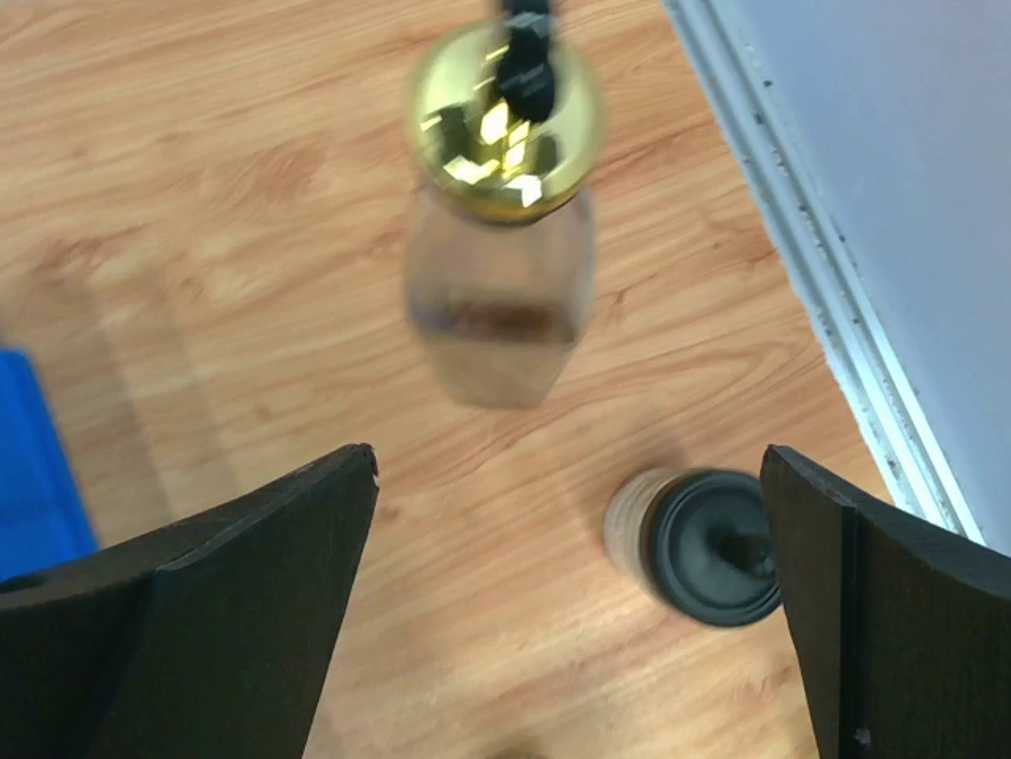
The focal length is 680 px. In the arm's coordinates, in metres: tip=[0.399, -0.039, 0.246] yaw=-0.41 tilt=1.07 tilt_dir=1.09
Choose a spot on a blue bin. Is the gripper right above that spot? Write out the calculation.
Blue bin: at (10, 528)
Going straight down, the gripper lands at: (527, 493)
Error right in the image ≈ -0.211 m
Error up in the image ≈ -0.017 m
Image right, in the arm's axes = (cos(yaw), sin(yaw)) = (cos(-0.41), sin(-0.41)) = (0.917, -0.399)
Image up, in the arm's axes = (-sin(yaw), cos(yaw)) = (0.399, 0.917)
Move = error right · image right + error up · image up = -0.211 · (0.917, -0.399) + (-0.017) · (0.399, 0.917) = (-0.200, 0.069) m
Target = tip + move = (0.399, -0.039) + (-0.200, 0.069) = (0.199, 0.030) m
Distance to move = √((-0.200)² + 0.069²) = 0.212 m
Lined up (within 0.02 m)? 0.212 ≥ 0.02, so no
